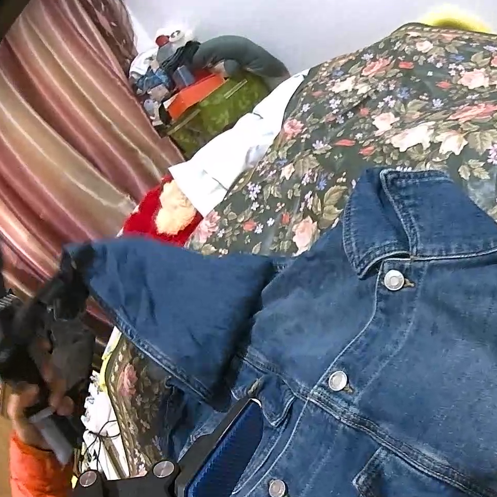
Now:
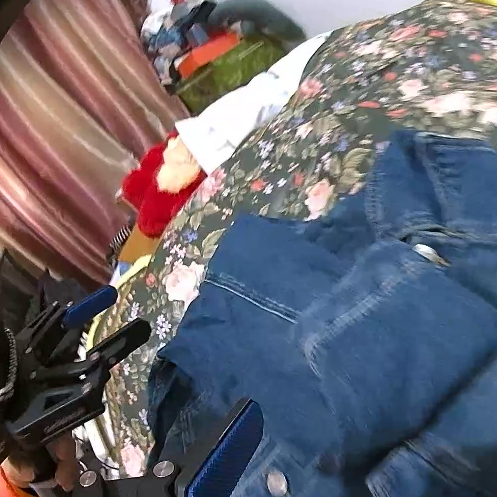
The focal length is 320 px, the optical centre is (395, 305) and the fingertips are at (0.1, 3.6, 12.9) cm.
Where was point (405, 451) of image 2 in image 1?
[383, 451]
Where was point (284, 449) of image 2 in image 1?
[283, 456]
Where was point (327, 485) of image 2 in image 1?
[320, 486]
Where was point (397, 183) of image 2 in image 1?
[367, 217]
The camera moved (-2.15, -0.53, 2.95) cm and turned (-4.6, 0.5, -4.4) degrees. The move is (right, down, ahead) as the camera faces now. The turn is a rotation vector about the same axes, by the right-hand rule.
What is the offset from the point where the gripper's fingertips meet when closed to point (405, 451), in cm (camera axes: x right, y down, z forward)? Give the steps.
Same point in image 1: (383, 451)
Lens distortion: too large to triangulate
Depth: about 17.3 cm
Right of the camera: about 0.5 cm
Down from the camera: about 8.5 cm
Offset = (right, down, depth) - fingertips = (0.5, 8.5, 17.3) - (0.1, 3.6, 12.9) = (0.4, 4.9, 4.4) cm
Would the fingertips close on that exact spot? no
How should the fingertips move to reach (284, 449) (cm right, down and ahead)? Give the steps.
Same point in image 1: (283, 456)
Lens distortion: too large to triangulate
Depth: about 20.0 cm
Right of the camera: about -7.9 cm
Down from the camera: about 10.1 cm
Offset = (right, down, depth) - fingertips = (-7.9, 10.1, 20.0) - (0.1, 3.6, 12.9) = (-8.0, 6.5, 7.1) cm
Would the fingertips close on that exact spot? no
